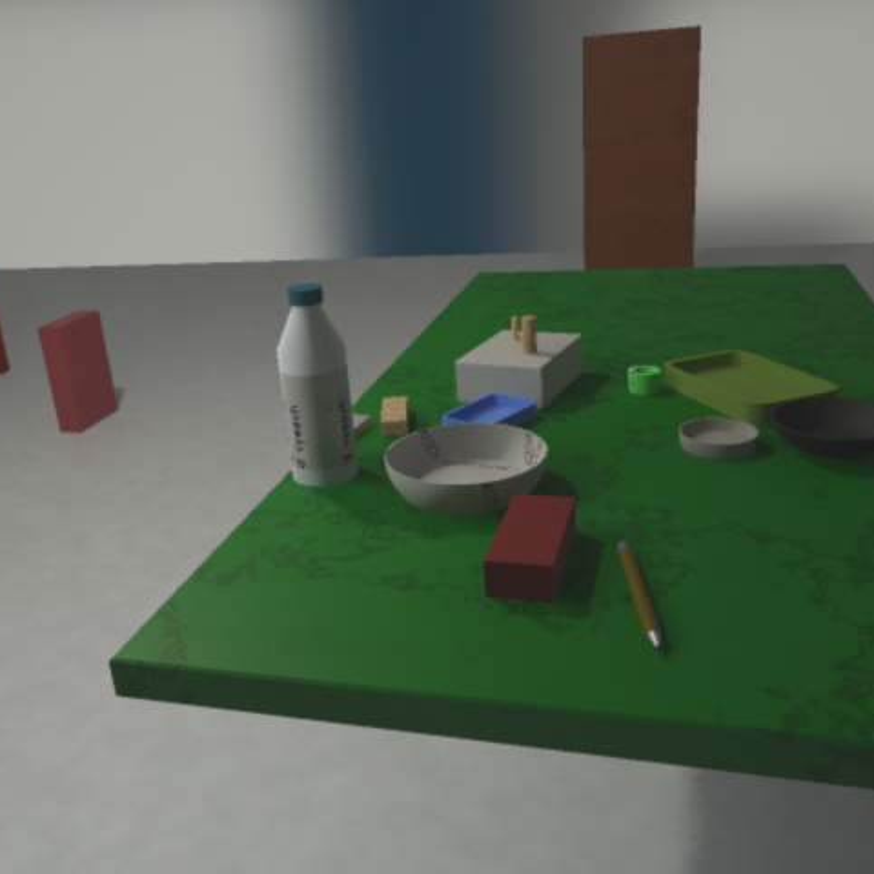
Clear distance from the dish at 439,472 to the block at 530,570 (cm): 1.9 cm
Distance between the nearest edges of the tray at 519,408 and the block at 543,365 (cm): 0.6 cm
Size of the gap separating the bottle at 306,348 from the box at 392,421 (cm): 6.6 cm
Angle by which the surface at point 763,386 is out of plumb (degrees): 89 deg
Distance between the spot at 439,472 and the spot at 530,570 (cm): 22.4 cm
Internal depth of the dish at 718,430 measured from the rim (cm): 1.1 cm
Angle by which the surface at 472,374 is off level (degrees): 90 deg
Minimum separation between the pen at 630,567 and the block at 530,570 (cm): 3.3 cm
